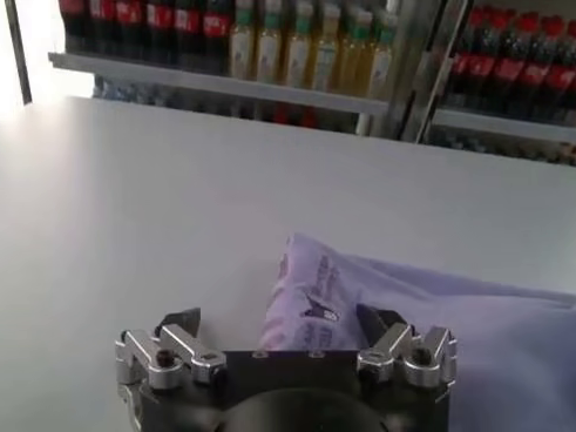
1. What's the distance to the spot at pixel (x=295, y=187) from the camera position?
roughly 0.404 m
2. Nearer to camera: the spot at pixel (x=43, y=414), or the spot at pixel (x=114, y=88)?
the spot at pixel (x=43, y=414)
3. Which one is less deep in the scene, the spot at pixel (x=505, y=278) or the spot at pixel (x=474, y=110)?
the spot at pixel (x=505, y=278)
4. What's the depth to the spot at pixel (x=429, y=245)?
roughly 0.355 m
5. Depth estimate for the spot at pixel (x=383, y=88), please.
roughly 1.025 m
